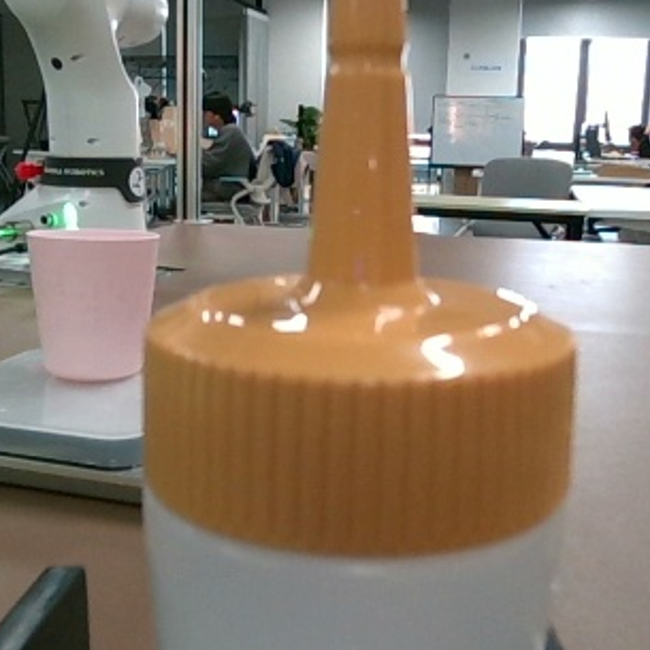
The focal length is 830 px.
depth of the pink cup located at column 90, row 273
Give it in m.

0.45

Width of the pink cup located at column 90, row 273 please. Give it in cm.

6

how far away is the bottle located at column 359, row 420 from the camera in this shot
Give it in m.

0.08

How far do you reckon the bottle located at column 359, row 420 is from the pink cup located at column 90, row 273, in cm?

40

